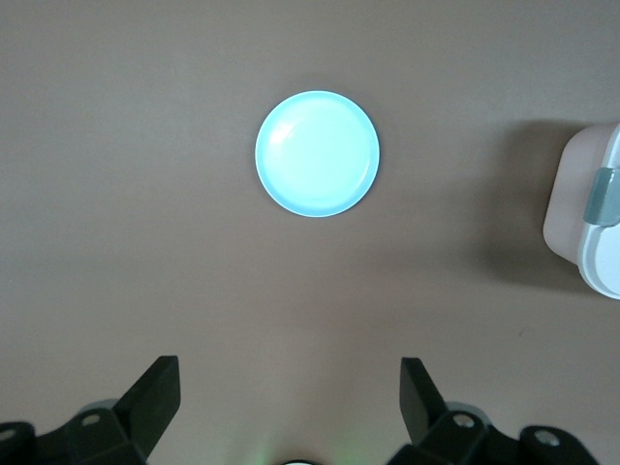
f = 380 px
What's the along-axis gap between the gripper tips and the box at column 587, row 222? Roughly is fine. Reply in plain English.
Around 280 millimetres forward.
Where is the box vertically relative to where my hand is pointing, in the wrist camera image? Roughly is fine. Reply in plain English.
You need 55 millimetres up.
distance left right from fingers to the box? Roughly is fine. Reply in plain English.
333 millimetres to the right, approximately.
